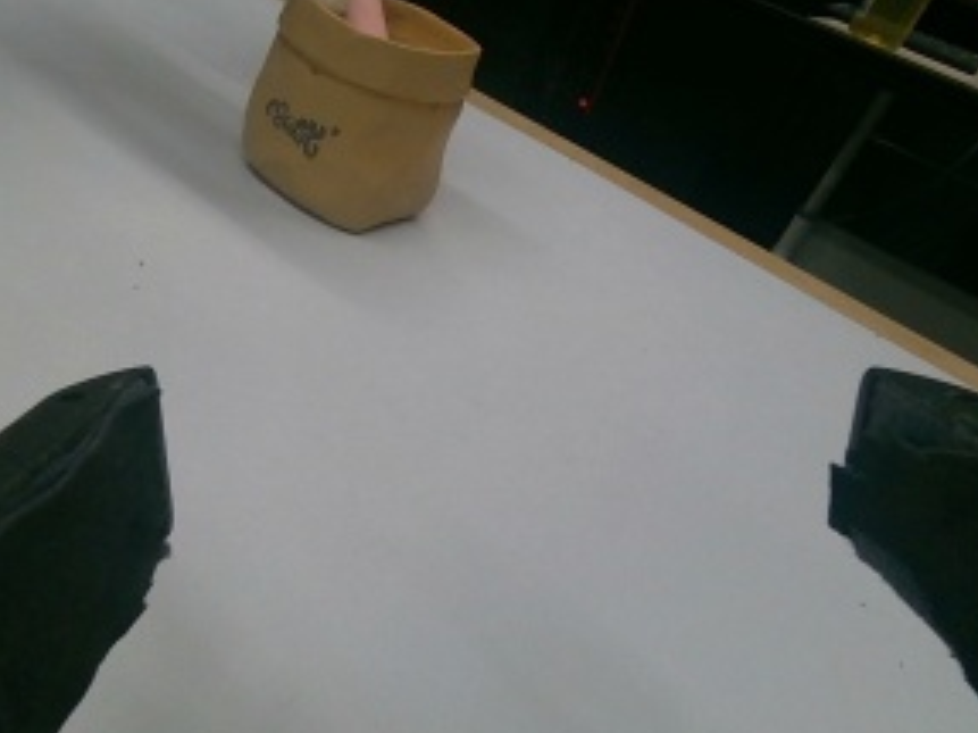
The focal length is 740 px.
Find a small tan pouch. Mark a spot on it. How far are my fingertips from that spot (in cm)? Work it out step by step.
Where the fingertips would meet: at (499, 391), depth ≈ 11.2 cm
Small tan pouch: at (356, 103), depth ≈ 26.9 cm
Ahead = object depth - fingertip depth = 26.9 - 11.2 = 15.7 cm
Right of the fingertips ≈ -4.0 cm
Down from the fingertips ≈ -9.5 cm
Total distance = sqrt(ahead^2 + right^2 + down^2) = sqrt(15.7^2 + (-4.0)^2 + (-9.5)^2) = 18.8 cm
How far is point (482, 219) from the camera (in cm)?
35.0
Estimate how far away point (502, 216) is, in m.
0.36
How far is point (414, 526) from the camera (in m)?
0.19
